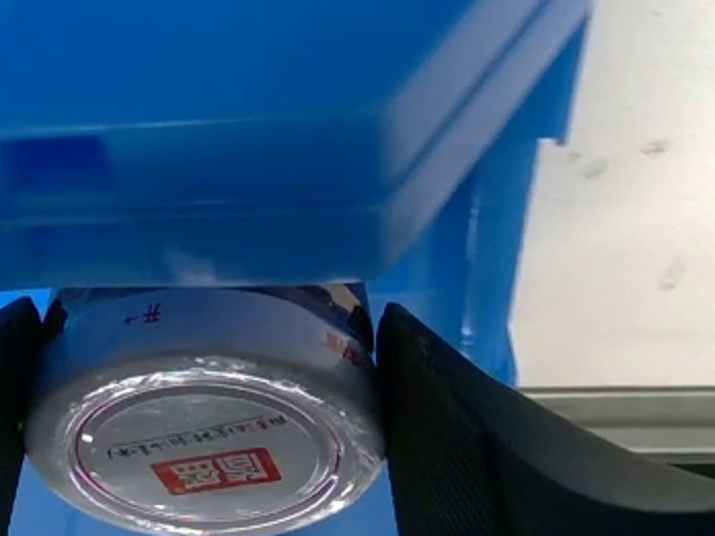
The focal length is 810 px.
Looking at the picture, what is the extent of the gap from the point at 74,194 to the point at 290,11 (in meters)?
0.029

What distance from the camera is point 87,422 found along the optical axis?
0.404 feet

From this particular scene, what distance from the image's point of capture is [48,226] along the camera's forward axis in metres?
0.079

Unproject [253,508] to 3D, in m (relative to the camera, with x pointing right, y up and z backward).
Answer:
(-0.018, -0.042, -0.142)

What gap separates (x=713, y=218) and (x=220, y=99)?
0.200 meters

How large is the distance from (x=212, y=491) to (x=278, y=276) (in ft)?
0.219

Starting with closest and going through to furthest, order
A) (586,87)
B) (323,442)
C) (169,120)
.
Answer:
(169,120) < (323,442) < (586,87)

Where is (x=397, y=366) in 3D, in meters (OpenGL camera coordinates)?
(0.006, -0.015, -0.129)

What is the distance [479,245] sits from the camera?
164mm

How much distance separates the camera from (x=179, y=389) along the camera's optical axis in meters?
0.120

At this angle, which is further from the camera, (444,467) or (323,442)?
(323,442)

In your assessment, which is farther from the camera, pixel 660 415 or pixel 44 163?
pixel 660 415

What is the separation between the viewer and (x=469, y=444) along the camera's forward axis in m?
0.092

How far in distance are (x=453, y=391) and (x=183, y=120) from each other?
50 mm

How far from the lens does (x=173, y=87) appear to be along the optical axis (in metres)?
0.075

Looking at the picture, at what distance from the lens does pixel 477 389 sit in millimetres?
103

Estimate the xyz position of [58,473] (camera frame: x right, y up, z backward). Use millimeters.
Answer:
(-50, -35, -131)

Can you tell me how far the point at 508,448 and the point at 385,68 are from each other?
4.0cm

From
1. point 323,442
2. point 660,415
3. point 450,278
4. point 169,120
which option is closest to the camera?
point 169,120

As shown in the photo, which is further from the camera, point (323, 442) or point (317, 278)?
point (323, 442)

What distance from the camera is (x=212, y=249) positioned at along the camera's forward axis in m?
0.082

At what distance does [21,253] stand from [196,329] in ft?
0.140

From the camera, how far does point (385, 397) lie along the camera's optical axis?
0.458 ft
